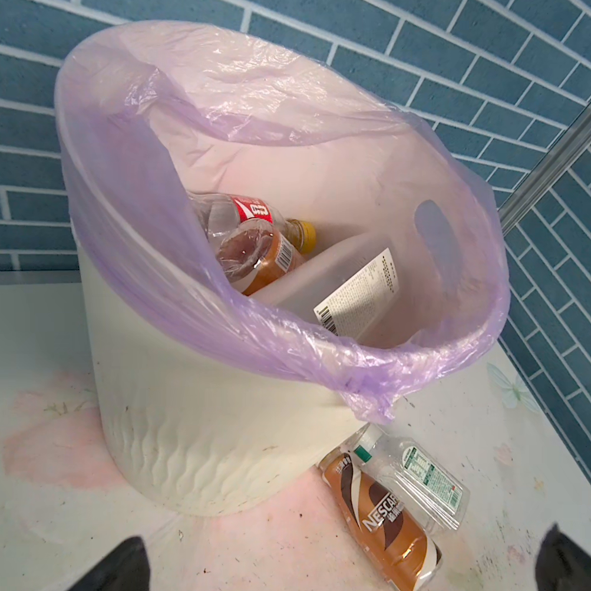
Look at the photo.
(1) In gripper terms, how much left/right and up/down until the tool tip points at the red-labelled bottle near (243,217)?
Solution: 8.0 cm to the left / 1.0 cm up
(2) How far is it, along the gripper's heading, from the fingertips to the white bottle near (342,285)?
Solution: 17.1 cm
(3) distance left right from fingers to the white bottle near (342,285)?
Solution: 0.3 cm to the right
(4) how far do I still have to push forward to be even with the amber bottle near (280,254)
Solution: 21.8 cm
